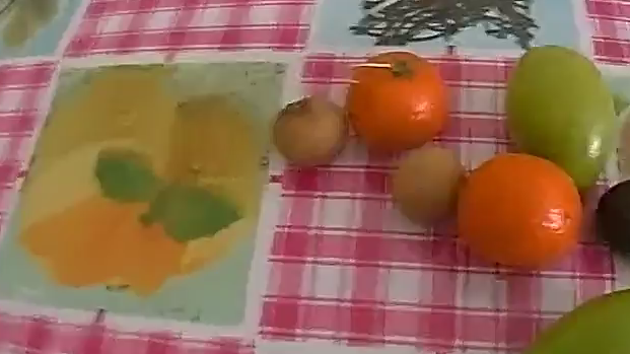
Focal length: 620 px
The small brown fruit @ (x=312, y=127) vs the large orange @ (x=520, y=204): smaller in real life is the small brown fruit.
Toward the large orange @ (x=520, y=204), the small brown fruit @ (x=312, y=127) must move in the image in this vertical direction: down.
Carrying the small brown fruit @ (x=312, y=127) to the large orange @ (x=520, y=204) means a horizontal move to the right in the frame.
